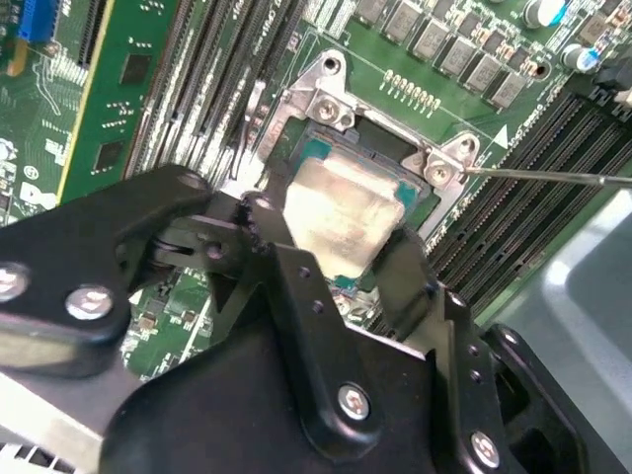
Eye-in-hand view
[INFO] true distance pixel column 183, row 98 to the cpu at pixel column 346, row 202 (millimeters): 66
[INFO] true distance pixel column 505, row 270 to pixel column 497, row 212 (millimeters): 28
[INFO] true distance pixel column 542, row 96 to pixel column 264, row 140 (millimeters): 97
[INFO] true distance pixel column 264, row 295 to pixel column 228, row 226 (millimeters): 22
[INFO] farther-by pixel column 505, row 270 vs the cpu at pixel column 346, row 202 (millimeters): 25
